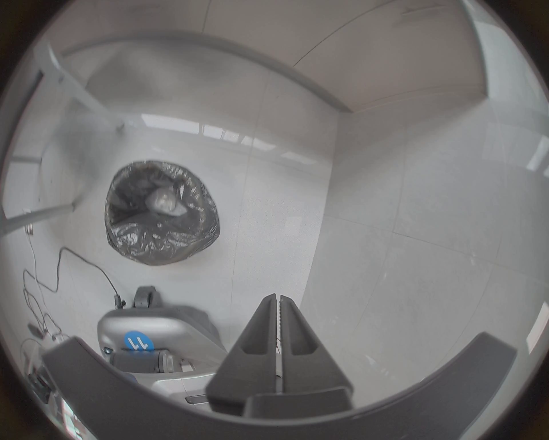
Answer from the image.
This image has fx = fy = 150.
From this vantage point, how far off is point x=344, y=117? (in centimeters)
Looks like 70.3 cm.
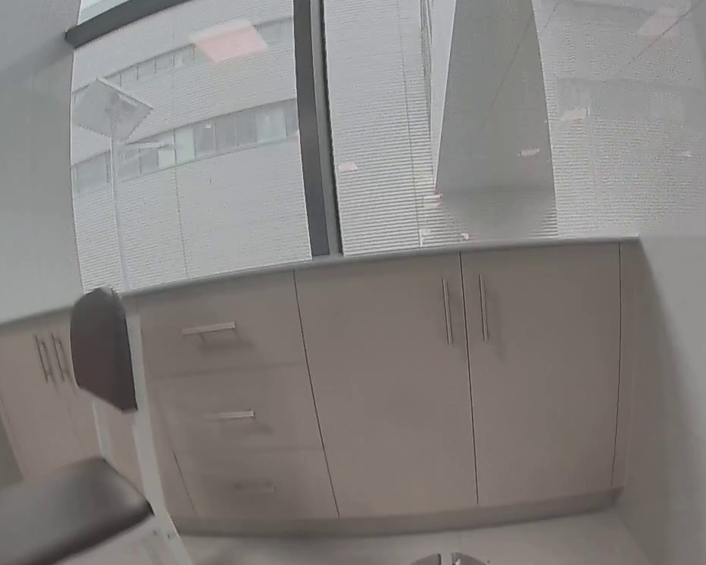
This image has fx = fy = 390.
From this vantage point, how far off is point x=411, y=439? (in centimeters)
Looks like 90.0 cm.
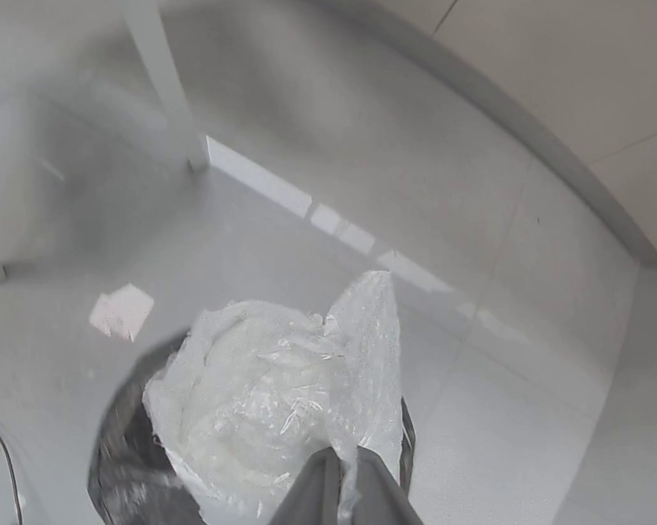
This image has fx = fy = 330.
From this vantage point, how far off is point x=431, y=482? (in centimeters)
Looks like 48.3 cm.
